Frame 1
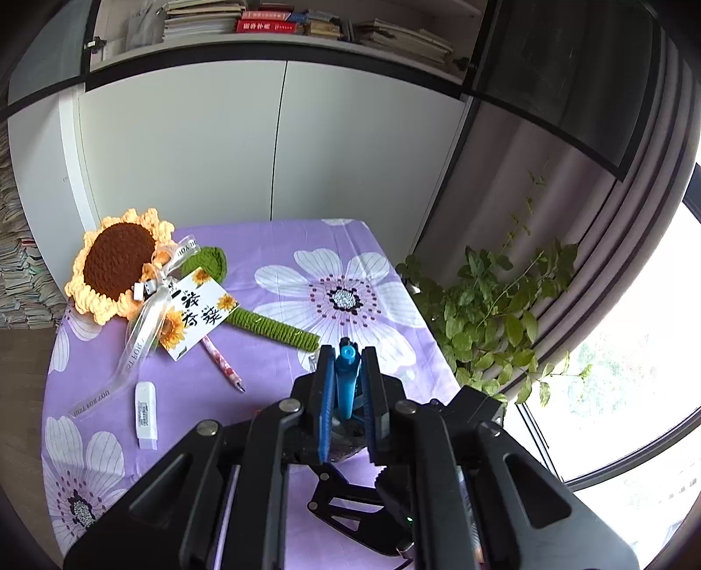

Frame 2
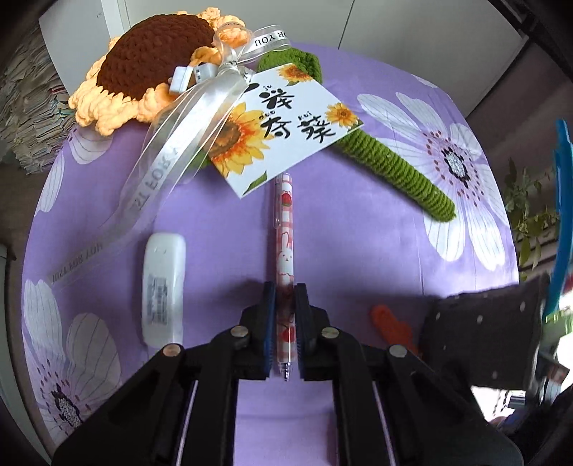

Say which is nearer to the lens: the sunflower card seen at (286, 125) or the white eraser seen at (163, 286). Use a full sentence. Of the sunflower card seen at (286, 125) and the white eraser seen at (163, 286), the lower depth value goes to the white eraser.
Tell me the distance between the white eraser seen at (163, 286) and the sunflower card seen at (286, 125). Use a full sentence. Taking depth into account, the white eraser seen at (163, 286) and the sunflower card seen at (286, 125) are 4.9 inches apart.
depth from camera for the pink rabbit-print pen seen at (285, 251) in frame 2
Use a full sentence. The distance between the camera and the pink rabbit-print pen seen at (285, 251) in frame 2 comes out to 5.1 inches.
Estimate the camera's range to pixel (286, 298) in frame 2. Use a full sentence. Pixel (286, 298) in frame 2 is at a depth of 4.8 inches.
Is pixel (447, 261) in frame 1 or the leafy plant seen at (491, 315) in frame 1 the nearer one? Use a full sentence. Of pixel (447, 261) in frame 1 and the leafy plant seen at (491, 315) in frame 1, the camera is closer to the leafy plant seen at (491, 315) in frame 1.
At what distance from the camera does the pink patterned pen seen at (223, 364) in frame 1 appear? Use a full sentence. The depth at the pink patterned pen seen at (223, 364) in frame 1 is 10.8 inches.
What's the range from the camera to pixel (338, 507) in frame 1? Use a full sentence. Measured from the camera, pixel (338, 507) in frame 1 is 5.8 inches away.
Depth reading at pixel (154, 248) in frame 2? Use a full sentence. The depth of pixel (154, 248) in frame 2 is 4.3 inches.
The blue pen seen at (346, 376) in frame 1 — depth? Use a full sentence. The camera is separated from the blue pen seen at (346, 376) in frame 1 by 4.5 inches.
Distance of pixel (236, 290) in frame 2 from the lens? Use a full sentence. The image puts pixel (236, 290) in frame 2 at a depth of 4.9 inches.
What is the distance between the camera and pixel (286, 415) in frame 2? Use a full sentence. Relative to the camera, pixel (286, 415) in frame 2 sits at a depth of 4.0 inches.
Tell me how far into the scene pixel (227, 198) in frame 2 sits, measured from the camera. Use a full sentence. From the look of it, pixel (227, 198) in frame 2 is 5.6 inches from the camera.
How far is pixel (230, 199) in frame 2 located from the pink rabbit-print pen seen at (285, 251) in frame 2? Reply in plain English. Straight-line distance, pixel (230, 199) in frame 2 to the pink rabbit-print pen seen at (285, 251) in frame 2: 2.0 inches.
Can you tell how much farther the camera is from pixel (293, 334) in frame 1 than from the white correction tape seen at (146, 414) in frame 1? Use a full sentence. Seen from the camera, pixel (293, 334) in frame 1 lies further off than the white correction tape seen at (146, 414) in frame 1 by about 4.6 inches.
